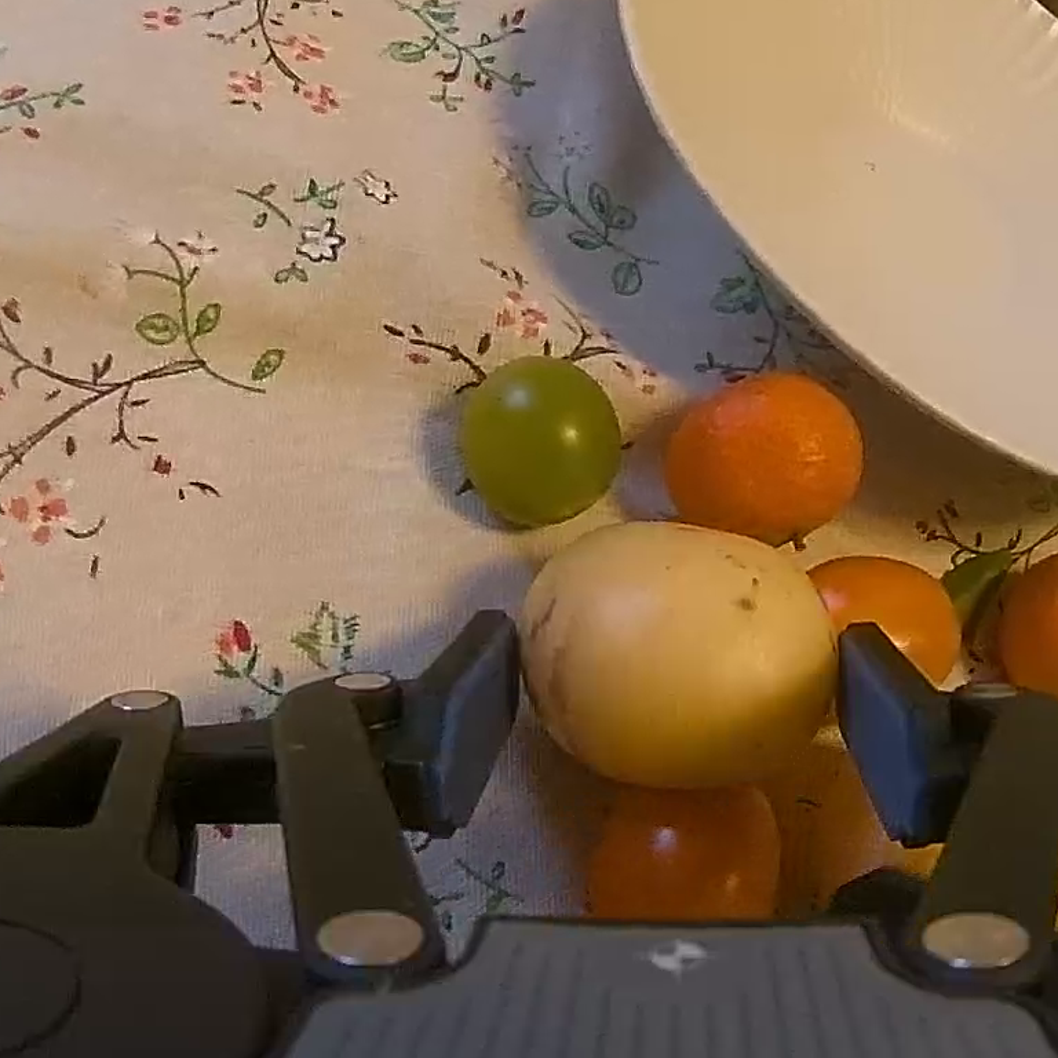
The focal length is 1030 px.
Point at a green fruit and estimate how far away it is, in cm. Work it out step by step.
Pixel: (542, 440)
Edge pixels: (466, 476), (612, 403)
Size in the image = √((612 - 466)² + (476 - 403)²) = 163 px
Physical size ≈ 2.9 cm
Depth = focal length × physical size / size in the image = 1030 × 2.9 / 163 = 18.3 cm
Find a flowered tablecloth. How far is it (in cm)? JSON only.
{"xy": [17, 233], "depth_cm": 16.4}
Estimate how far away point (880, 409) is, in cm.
24.0
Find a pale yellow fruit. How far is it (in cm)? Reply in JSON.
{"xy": [681, 652], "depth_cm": 13.8}
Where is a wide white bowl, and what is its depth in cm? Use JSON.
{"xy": [927, 166], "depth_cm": 29.9}
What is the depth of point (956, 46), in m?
0.313
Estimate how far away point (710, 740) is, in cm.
13.8
